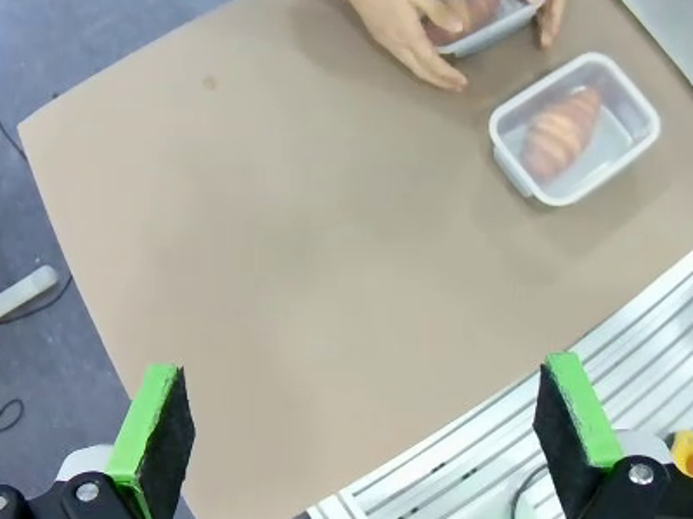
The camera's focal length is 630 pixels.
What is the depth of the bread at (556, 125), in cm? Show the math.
Real span ~ 6.7 cm
Edges: (541, 111), (582, 151)
Apparent span = sqrt((582 - 541)**2 + (151 - 111)**2) = 57 px
Depth = focal length * real span / apparent span = 630 * 6.7 / 57 = 74.1 cm
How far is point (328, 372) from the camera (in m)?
0.658
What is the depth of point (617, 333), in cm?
80.2
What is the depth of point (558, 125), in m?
0.698
